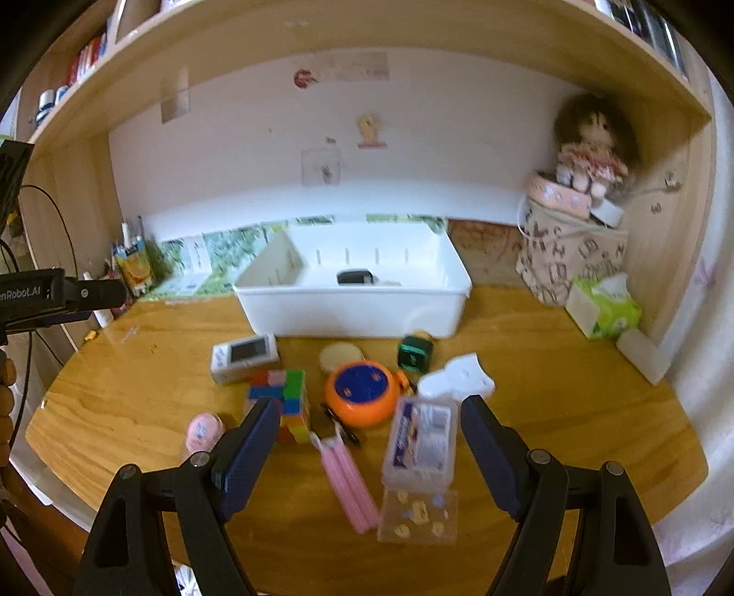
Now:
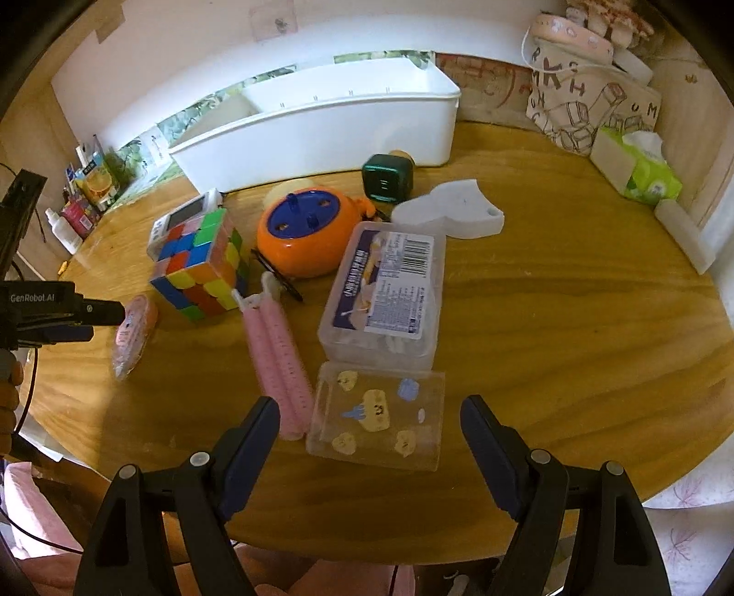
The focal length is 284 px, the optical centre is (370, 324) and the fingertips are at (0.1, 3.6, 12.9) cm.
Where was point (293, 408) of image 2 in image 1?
[364, 513]
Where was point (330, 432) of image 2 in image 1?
[393, 526]
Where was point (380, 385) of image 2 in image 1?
[421, 498]
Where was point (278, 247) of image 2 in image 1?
[346, 408]
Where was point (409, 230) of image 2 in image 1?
[432, 401]
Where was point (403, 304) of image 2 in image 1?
[433, 452]
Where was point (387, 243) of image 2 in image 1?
[422, 413]
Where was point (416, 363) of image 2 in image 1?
[441, 486]
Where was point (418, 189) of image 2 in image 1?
[433, 360]
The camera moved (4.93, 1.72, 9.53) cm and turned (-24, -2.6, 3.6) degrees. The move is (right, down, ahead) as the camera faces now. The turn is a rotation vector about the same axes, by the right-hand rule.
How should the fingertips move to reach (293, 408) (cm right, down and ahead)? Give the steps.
Same point in image 1: (364, 513)
Lens distortion: noticeable, but triangulation still works here
Without the rotation = (364, 513) rotated by (24, 2.6, -3.6) degrees = (384, 372)
Shift in x = 384 − 293 = 91 px
Pixels from centre = 384 − 370 = 14 px
Depth = (focal length × move right − pixels from centre × move ahead) ÷ shift = (284 × 4.93 − 14 × 9.53) ÷ 91 = (1400.12 − 133.42) ÷ 91 = 1266.7 ÷ 91 = 13.9 cm
Right of the camera ≈ -4.0 cm
Down from the camera ≈ 4.4 cm
From the fingertips = (right, down, depth) − fingertips = (-4.0, 4.4, 13.9) − (0.1, 3.6, 12.9) = (-4.1, 0.8, 1.0) cm
Between the fingers? maybe
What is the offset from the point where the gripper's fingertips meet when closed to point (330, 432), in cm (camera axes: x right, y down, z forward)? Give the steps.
Same point in image 1: (393, 526)
Lens distortion: too large to triangulate
Depth by eye ≈ 11.6 cm
Right of the camera ≈ -1.8 cm
Down from the camera ≈ 4.7 cm
From the fingertips = (right, down, depth) − fingertips = (-1.8, 4.7, 11.6) − (0.1, 3.6, 12.9) = (-1.9, 1.1, -1.3) cm
Between the fingers? yes
